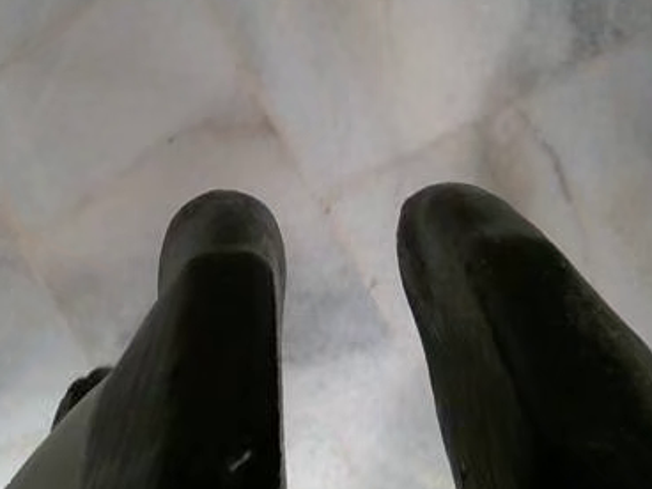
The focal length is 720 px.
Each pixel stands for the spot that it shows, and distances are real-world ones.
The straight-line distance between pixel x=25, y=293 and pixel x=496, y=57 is 47.1 cm.
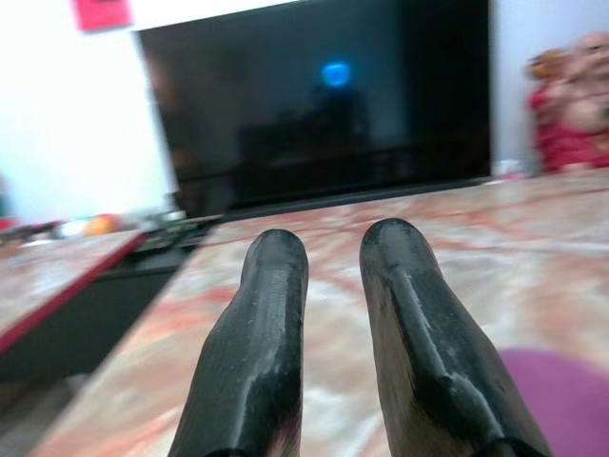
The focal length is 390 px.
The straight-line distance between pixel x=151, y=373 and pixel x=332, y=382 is 17.5 cm.
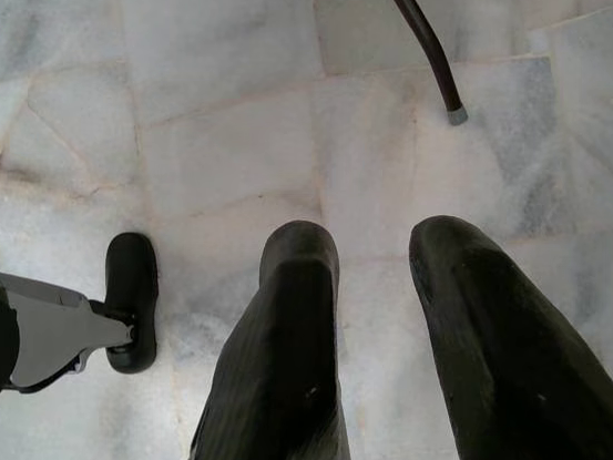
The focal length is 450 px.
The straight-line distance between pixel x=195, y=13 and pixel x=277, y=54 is 13.8 cm.
